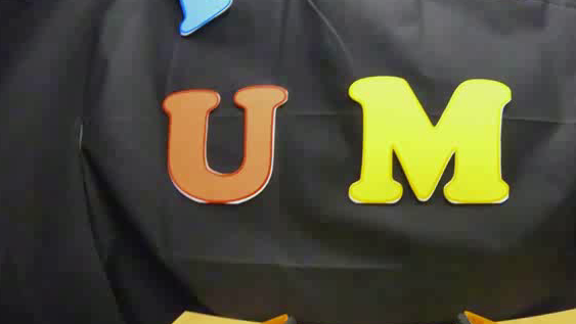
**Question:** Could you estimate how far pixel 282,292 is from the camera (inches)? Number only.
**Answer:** 27.2

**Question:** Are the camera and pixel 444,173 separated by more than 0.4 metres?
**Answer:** yes

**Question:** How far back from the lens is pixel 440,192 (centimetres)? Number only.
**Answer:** 60.7

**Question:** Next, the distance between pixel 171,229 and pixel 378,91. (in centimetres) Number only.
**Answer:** 60.0

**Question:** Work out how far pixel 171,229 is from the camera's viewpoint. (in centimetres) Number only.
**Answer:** 76.1

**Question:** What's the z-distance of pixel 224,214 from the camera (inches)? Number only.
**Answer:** 28.8

